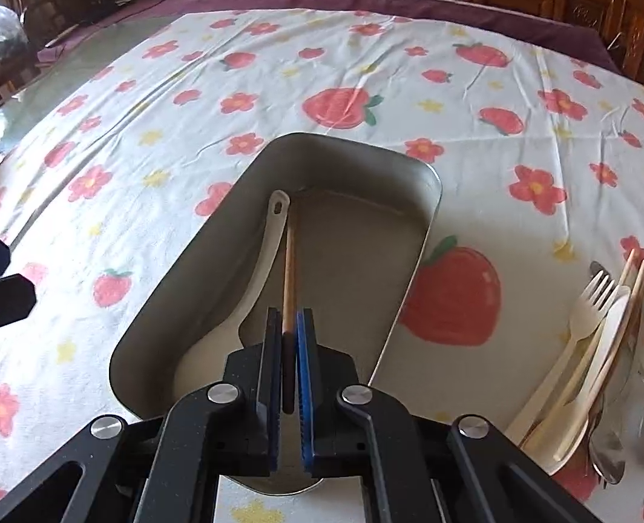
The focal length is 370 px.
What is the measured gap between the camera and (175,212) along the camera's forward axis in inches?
11.46

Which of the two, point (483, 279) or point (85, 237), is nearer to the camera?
point (483, 279)

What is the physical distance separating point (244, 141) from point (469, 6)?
3.038 ft

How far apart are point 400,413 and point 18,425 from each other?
274mm

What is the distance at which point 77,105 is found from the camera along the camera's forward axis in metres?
0.437

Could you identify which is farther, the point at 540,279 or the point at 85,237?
the point at 85,237

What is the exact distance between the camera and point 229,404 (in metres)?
0.079

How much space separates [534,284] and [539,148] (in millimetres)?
159

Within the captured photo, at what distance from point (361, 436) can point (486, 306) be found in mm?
181

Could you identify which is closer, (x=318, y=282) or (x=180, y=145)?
(x=318, y=282)

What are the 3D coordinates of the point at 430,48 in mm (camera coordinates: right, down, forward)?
(155, -285, 435)

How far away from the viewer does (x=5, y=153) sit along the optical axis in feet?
1.295

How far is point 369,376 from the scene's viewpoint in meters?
0.208

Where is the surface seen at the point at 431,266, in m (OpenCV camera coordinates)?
(0.075, 0.004, 0.247)

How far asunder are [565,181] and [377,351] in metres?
0.235

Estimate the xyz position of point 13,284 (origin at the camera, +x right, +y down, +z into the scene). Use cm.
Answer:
(-10.8, 1.1, 9.9)

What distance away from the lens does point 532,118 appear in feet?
1.104

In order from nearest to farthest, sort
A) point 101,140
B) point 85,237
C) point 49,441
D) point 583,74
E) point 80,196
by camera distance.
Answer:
point 49,441
point 85,237
point 80,196
point 101,140
point 583,74

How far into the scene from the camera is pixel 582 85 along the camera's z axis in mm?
381

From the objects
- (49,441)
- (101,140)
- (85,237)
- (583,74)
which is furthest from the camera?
(583,74)

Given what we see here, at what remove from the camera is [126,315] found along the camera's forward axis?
0.238m

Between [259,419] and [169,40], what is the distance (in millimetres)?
674

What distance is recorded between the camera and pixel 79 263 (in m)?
0.267
